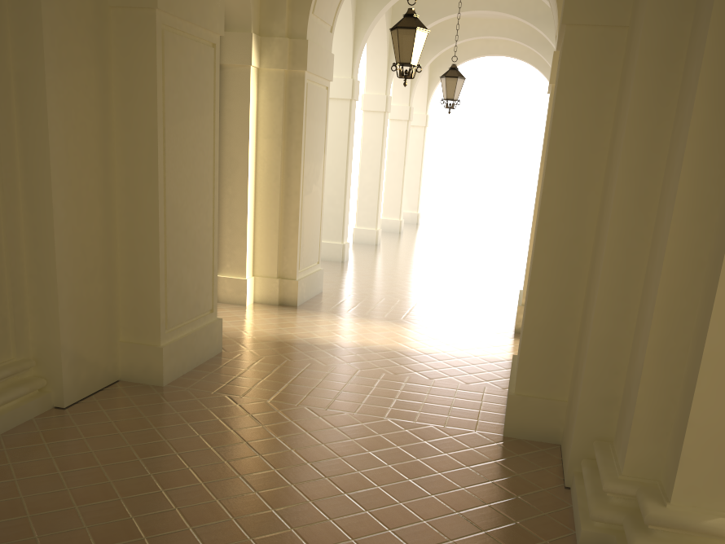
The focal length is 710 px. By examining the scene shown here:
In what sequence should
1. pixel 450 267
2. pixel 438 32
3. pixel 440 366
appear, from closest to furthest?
1. pixel 440 366
2. pixel 450 267
3. pixel 438 32

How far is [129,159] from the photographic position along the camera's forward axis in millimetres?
7111

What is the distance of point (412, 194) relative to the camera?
91.4 feet

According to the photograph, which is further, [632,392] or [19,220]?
[19,220]

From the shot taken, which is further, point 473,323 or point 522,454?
point 473,323

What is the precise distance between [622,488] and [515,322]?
23.3 feet

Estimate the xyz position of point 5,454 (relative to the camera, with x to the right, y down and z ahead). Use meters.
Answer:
(-2.81, 1.43, 5.49)

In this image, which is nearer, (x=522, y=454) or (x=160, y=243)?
(x=522, y=454)

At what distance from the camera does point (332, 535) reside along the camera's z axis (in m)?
4.60

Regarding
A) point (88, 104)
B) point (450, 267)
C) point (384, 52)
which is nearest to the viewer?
point (88, 104)

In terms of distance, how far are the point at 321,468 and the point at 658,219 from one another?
3.11 m

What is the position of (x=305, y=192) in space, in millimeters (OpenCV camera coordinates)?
(-916, -1246, 11710)

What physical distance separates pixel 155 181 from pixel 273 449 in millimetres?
2909

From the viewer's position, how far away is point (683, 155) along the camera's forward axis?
14.5 ft

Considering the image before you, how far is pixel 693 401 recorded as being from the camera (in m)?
4.20

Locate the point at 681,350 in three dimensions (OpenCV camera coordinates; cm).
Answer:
(204, 50, 452)

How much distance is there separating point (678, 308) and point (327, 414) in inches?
139

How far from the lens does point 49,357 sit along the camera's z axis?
21.3 feet

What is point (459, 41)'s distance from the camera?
2314 centimetres

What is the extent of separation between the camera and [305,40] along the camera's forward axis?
11088 millimetres

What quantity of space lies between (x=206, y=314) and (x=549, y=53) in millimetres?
17438

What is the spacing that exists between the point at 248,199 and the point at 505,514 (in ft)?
24.3

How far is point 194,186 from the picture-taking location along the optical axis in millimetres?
7833
